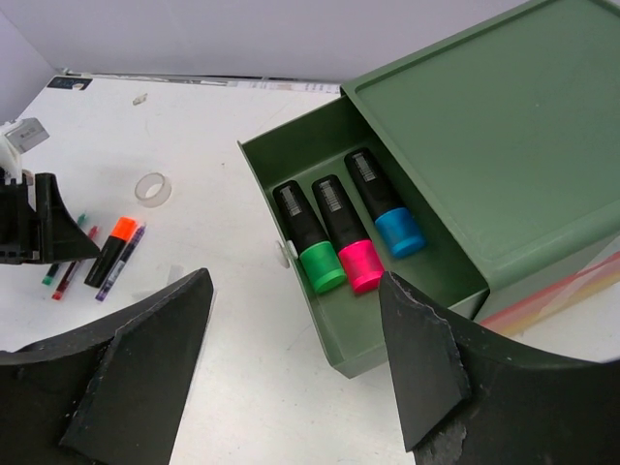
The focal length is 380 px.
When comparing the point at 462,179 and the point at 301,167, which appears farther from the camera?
the point at 301,167

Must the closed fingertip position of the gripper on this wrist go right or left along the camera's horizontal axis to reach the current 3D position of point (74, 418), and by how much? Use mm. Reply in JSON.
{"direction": "left", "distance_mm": 34}

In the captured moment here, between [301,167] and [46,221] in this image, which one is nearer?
[301,167]

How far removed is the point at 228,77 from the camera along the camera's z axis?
70.7 cm

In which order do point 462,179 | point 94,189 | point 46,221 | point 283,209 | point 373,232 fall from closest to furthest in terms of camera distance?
1. point 462,179
2. point 373,232
3. point 283,209
4. point 46,221
5. point 94,189

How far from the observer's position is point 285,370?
40.7cm

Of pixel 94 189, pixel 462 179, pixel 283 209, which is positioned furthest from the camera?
pixel 94 189

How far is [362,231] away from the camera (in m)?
0.287

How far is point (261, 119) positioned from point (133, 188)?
22.8cm

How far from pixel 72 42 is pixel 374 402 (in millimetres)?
862

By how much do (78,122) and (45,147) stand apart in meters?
0.075

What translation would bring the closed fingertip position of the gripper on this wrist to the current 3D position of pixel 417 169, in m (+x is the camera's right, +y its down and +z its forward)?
(0.072, -0.059, 0.085)

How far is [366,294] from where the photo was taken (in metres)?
0.277

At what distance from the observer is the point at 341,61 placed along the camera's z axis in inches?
24.01

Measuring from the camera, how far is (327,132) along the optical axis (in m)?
0.315

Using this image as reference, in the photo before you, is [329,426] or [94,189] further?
[94,189]

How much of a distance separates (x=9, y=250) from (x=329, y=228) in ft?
1.148

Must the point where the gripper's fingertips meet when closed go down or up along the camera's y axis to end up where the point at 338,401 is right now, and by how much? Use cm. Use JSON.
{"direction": "down", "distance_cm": 14.8}

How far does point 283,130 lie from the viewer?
11.73 inches

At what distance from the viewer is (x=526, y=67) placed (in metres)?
0.257

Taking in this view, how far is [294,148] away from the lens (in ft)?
1.039

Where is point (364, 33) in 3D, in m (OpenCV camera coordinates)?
(0.080, -0.301, 0.553)

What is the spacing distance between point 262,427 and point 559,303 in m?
0.306

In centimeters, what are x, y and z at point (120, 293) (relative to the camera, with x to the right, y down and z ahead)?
(-25.0, 7.2, 49.8)

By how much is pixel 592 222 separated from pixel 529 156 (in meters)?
0.052

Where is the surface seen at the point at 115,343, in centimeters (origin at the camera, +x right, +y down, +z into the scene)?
(-4.1, 2.2, 7.8)

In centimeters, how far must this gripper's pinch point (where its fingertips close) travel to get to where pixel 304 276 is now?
13.4
